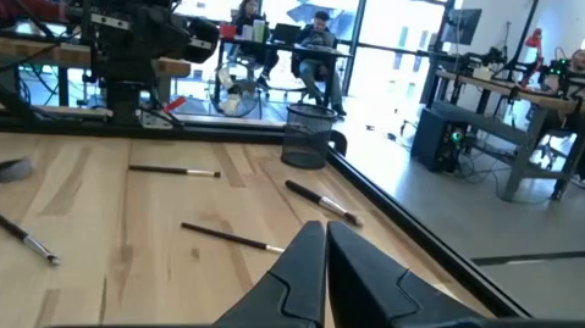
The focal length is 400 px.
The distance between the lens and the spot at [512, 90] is 3.049 m.
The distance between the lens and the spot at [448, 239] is 2.322 m.
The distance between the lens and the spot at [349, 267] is 0.079 m.
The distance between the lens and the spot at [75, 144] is 0.631 m.
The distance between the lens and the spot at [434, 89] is 4.014 m.
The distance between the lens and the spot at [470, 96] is 3.969 m.
